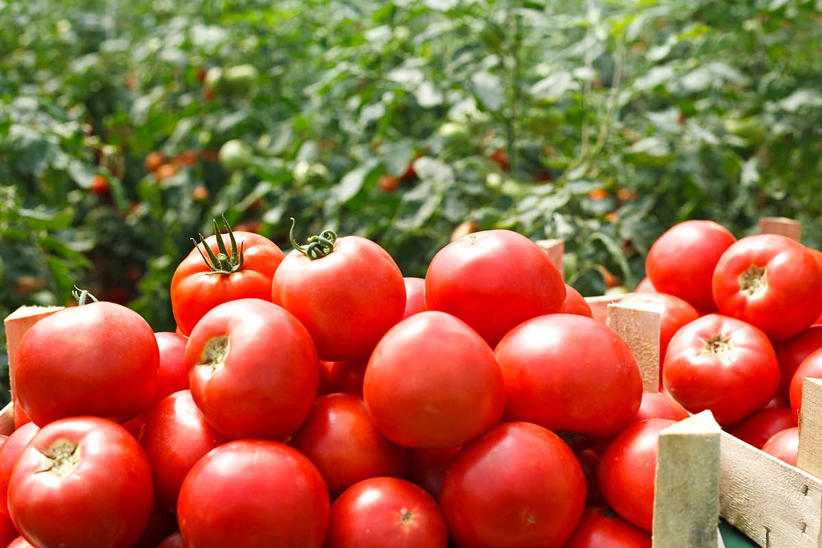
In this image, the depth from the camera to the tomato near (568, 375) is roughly 64.4 cm.
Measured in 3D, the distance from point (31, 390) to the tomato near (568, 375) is 28.7 cm.
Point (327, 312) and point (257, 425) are 7.4 cm apart.
